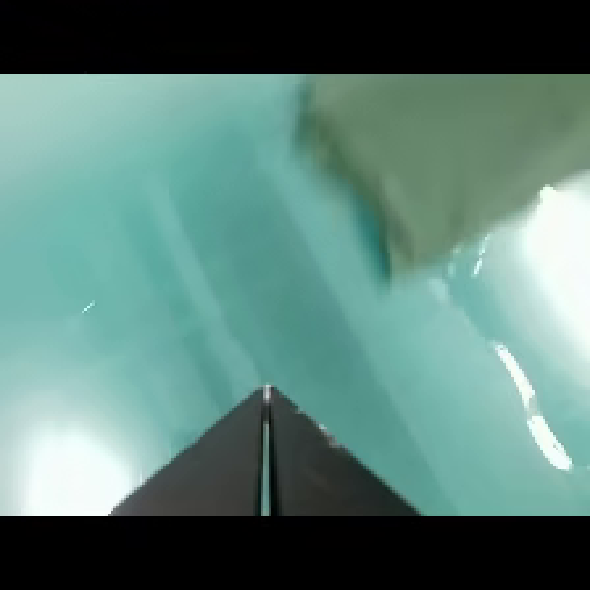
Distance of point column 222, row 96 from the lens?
~539 mm
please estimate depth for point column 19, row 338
~470 mm
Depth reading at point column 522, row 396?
~500 mm
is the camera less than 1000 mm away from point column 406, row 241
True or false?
True
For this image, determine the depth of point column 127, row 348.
~476 mm
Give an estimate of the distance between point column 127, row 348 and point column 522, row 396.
~310 mm
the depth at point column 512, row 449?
~488 mm
